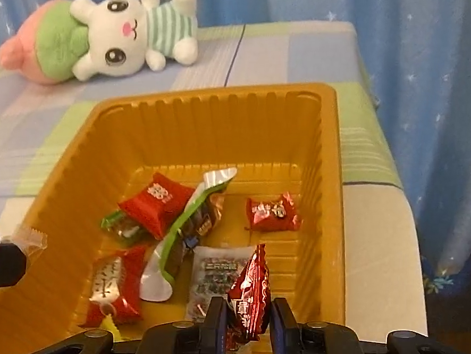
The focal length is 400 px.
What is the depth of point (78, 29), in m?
0.500
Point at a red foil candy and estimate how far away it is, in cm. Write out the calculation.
Location: (250, 291)
Edges: (227, 296), (270, 297)
Span in pixels = sqrt((270 - 227)**2 + (297 - 296)**2) = 43 px
Actual span ~ 1.4 cm
Distance from the camera = focal length * actual span / span in pixels = 400 * 1.4 / 43 = 13.0 cm
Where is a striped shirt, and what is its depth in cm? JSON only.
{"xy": [167, 27], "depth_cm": 50.8}
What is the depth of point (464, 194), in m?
0.840
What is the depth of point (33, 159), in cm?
42.4
